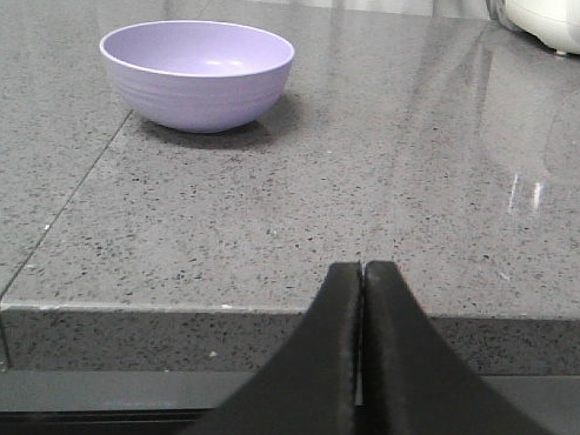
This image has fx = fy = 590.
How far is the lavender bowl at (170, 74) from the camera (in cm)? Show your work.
Real size ≈ 11.6 cm
Opposite edges: (108, 71), (285, 81)
Apparent size = √((285 - 108)² + (81 - 71)²) = 177 px
Depth = focal length · real size / apparent size = 590 · 11.6 / 177 = 38.7 cm
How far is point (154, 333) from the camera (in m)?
0.271
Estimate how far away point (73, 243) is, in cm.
30.0
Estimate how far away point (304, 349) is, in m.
0.084
